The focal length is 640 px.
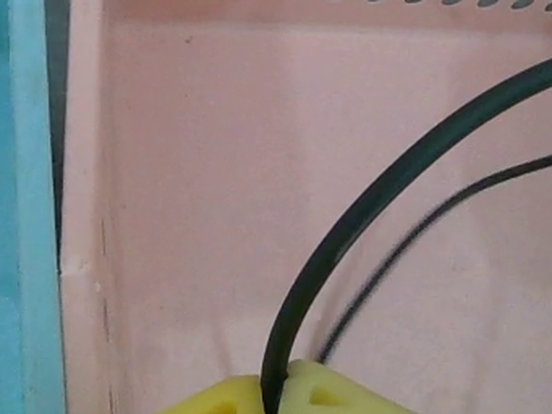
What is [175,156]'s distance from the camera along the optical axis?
0.641 ft

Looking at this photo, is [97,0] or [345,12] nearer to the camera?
[97,0]

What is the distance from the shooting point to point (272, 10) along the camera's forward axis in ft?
0.688

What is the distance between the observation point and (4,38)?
17.8 centimetres

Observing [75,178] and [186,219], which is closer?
[75,178]

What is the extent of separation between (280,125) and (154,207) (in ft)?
0.164

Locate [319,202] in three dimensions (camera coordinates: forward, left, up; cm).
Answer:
(20.5, -1.4, 0.1)

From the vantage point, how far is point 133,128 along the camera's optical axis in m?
0.194

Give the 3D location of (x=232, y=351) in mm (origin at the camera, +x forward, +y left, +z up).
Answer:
(184, 12, -41)

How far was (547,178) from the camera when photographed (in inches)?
9.15

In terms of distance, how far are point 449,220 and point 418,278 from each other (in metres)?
0.024

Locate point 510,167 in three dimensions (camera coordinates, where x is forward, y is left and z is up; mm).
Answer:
(229, -85, 14)

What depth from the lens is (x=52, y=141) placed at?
111mm

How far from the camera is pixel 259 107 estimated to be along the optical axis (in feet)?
0.682

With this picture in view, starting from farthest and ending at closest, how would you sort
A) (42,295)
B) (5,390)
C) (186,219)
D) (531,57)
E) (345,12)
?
(531,57) → (345,12) → (186,219) → (5,390) → (42,295)

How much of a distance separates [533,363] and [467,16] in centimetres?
12.3

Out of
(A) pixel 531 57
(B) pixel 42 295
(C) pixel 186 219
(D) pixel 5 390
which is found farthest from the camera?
(A) pixel 531 57

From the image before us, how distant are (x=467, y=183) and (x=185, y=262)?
10.2 cm

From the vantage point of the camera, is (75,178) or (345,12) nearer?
(75,178)

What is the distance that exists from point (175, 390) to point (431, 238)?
0.312 ft

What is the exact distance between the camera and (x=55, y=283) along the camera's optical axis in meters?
0.100

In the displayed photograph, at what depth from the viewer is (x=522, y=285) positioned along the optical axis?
21.7 centimetres

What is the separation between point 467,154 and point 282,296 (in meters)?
0.087
